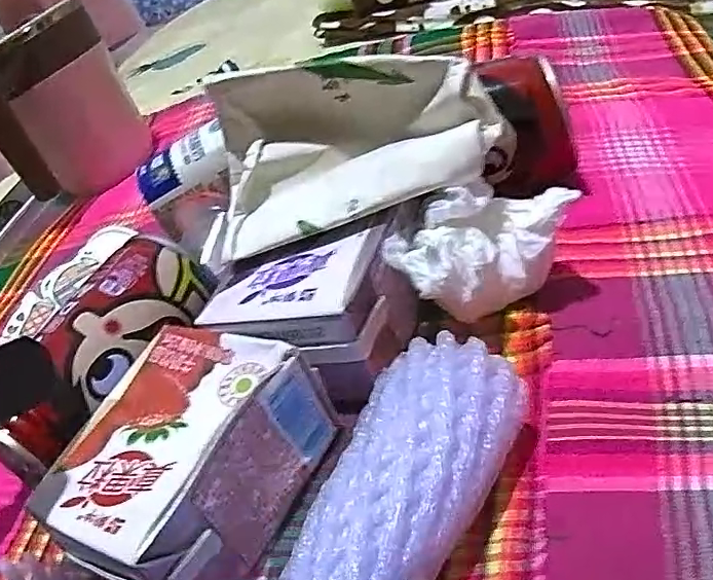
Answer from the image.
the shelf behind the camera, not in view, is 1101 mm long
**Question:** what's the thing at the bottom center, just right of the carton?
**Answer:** a pale foam mesh sleeve

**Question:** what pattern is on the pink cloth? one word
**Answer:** plaid

**Question:** please estimate depth for the point at column 367, row 20
Measure in millimeters. Number only.
**Answer:** 730

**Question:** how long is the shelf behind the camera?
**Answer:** 1101 mm

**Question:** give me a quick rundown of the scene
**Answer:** A pile of packaging and litter sits on a bright pink cloth, including small drink cartons, a crumpled white tissue, a foam net sleeve and an opened cream-colored paper package. Red containers, one with a cartoon face, lie around the pile, and a pinkish container with a brown band stands at the top left.

**Question:** depth of the point at column 421, row 103
Measure in millimeters. Number only.
**Answer:** 189

**Question:** How far does the camera sit from the red juice carton @ column 183, row 455 (millimeters)? Number only.
**Answer:** 144

